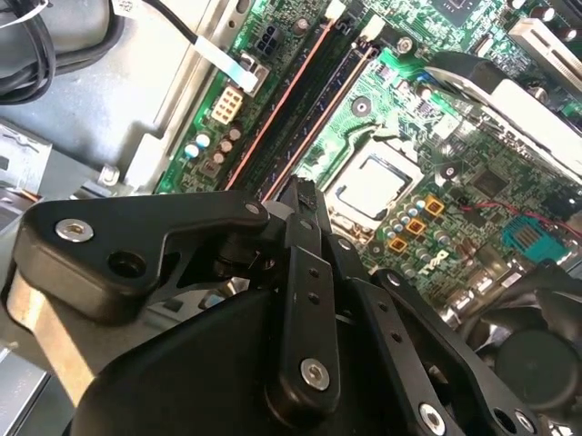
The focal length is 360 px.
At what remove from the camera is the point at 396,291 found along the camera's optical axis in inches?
4.37

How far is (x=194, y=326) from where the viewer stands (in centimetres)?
6.9

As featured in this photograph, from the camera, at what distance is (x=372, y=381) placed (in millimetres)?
75

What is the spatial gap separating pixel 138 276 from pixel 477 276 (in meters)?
0.276

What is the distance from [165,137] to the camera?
229 millimetres

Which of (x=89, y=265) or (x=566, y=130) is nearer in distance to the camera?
(x=89, y=265)

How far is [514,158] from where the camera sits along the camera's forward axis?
23.3cm

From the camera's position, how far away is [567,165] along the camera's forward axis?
0.518 ft

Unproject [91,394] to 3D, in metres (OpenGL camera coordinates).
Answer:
(-0.029, -0.026, -0.051)

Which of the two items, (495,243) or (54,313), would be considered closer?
(54,313)

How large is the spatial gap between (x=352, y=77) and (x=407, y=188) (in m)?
0.087

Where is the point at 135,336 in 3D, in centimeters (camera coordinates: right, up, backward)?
(-2.9, -2.3, -6.8)

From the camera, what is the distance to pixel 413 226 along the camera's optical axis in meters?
0.251

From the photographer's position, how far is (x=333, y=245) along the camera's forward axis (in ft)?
0.403

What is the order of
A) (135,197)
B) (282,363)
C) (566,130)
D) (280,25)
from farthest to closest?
(280,25), (566,130), (135,197), (282,363)

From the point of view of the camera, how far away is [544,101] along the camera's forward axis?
21.2cm

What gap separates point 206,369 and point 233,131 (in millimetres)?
164

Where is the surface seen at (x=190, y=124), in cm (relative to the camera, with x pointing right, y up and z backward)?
(-6.0, 5.6, -21.5)

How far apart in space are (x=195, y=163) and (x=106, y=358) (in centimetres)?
18.0

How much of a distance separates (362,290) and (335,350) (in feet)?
0.093

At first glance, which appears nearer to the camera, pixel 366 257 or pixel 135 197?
pixel 135 197

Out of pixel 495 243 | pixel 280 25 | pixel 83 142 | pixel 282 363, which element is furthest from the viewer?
pixel 495 243

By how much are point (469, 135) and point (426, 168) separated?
1.26 inches
